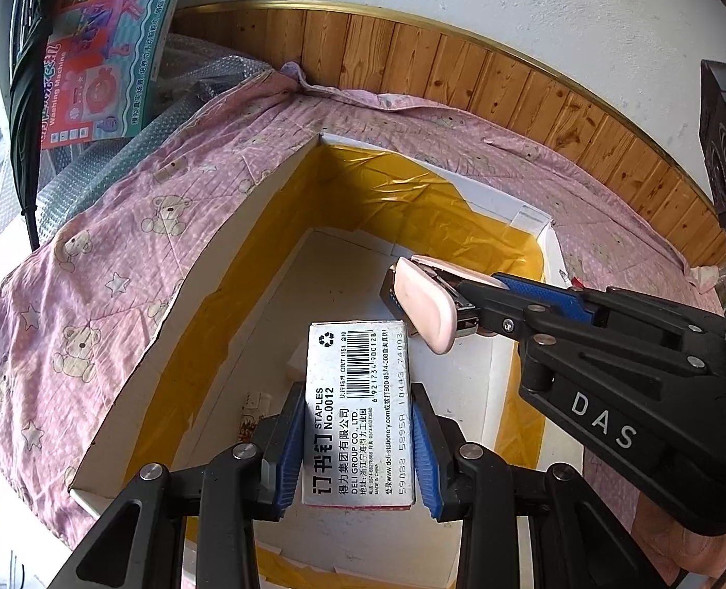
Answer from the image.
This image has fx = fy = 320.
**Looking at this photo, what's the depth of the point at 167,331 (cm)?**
13.6

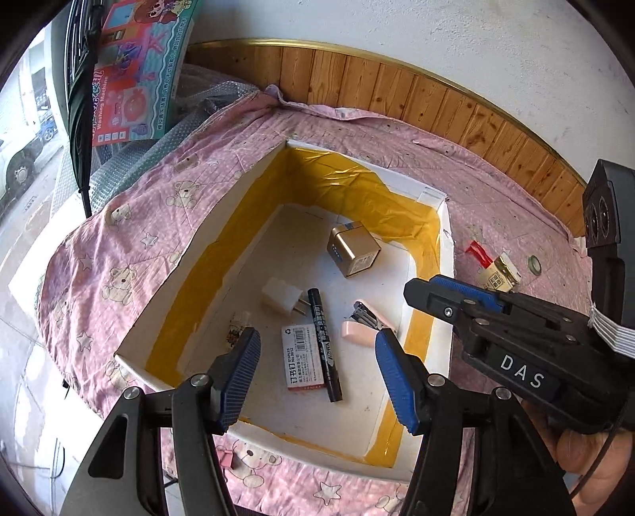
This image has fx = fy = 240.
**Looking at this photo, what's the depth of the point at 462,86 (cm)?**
41.4

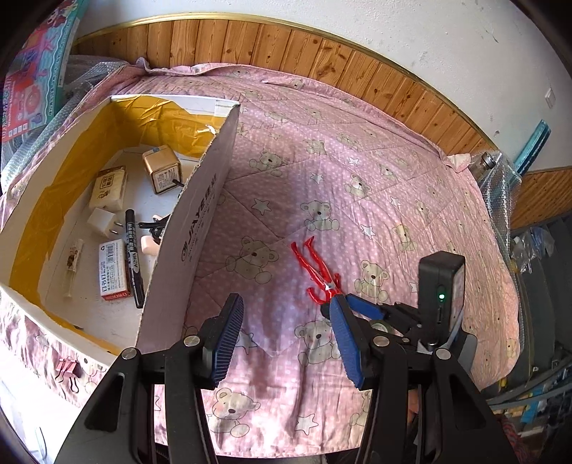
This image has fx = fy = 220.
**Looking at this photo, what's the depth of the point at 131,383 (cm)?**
4.8

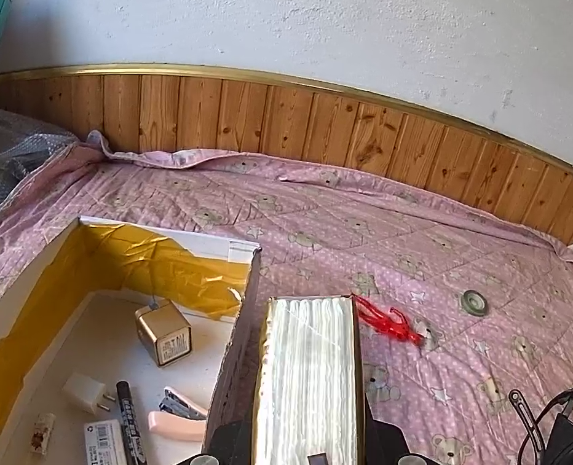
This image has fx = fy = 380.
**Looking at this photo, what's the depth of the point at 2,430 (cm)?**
25.2

